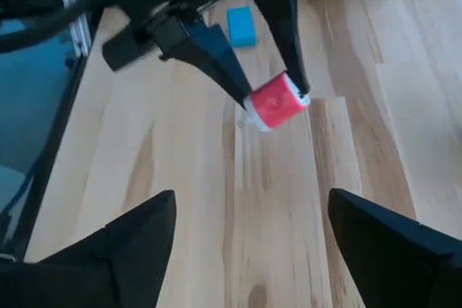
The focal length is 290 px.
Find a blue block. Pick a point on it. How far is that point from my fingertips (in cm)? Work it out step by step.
Where the fingertips would meet: pixel (259, 201), depth ~ 10.9 cm
Blue block: pixel (241, 26), depth ~ 40.7 cm
Ahead = object depth - fingertip depth = 40.7 - 10.9 = 29.8 cm
Right of the fingertips ~ 0.3 cm
Down from the fingertips ~ -19.7 cm
Total distance = sqrt(ahead**2 + right**2 + down**2) = sqrt(29.8**2 + 0.3**2 + (-19.7)**2) = 35.7 cm
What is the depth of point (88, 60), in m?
0.438
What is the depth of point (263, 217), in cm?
29.4
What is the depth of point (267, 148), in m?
0.330
